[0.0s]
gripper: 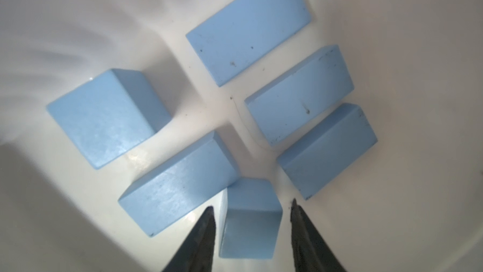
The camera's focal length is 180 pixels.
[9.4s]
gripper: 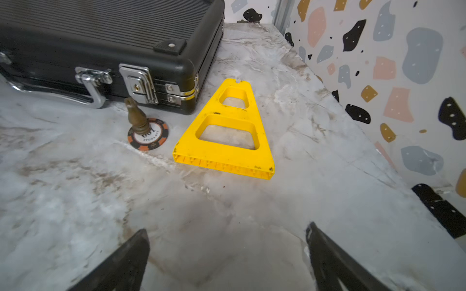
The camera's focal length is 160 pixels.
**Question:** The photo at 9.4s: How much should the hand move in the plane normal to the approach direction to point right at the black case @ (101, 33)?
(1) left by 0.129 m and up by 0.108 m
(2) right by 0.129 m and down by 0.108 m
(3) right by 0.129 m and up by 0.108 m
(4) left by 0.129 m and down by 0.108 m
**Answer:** (1)

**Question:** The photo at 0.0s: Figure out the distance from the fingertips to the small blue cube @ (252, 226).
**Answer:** 0.007 m

